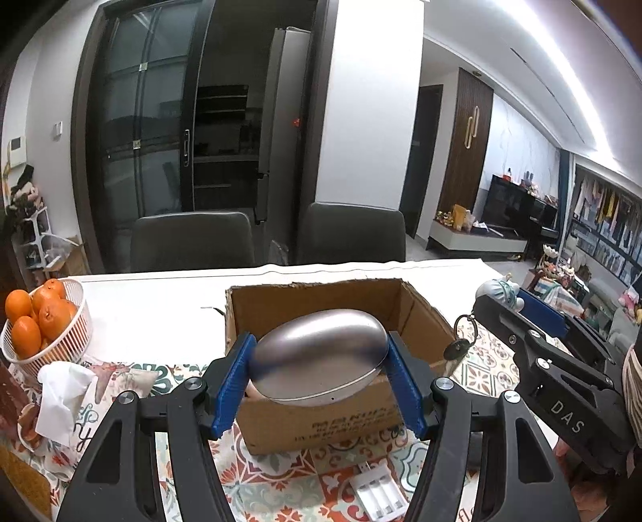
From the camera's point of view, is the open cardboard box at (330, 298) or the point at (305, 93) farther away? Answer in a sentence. The farther one is the point at (305, 93).
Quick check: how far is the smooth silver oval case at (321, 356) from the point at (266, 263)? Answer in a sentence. The distance is about 175 cm.
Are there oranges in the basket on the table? Yes, the white basket on the left has oranges in it.
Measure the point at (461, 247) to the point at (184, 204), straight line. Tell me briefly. Best guess: 264 cm.
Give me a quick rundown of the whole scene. A gripper is holding a shiny silver oval object over an open cardboard box on a table with a patterned cloth. A white basket of oranges and some tissue sit on the left, and another black arm is on the right. Dark chairs, a glass-paneled door and a living area are in the background.
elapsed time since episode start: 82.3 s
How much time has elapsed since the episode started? 82.3 s have elapsed since the episode started.
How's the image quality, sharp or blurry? It's mostly sharp and well lit, with wide-angle distortion.
